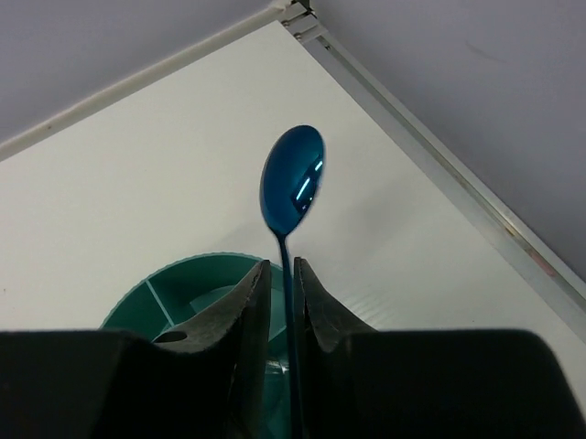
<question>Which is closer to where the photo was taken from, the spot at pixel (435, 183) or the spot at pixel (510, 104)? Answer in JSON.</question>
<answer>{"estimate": "spot at pixel (510, 104)"}</answer>
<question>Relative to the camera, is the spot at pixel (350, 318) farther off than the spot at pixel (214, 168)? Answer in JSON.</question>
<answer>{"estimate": false}</answer>
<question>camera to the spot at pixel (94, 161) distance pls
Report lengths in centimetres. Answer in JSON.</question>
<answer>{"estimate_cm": 37.4}</answer>
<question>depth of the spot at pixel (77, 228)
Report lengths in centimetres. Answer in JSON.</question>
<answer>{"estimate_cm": 34.2}</answer>
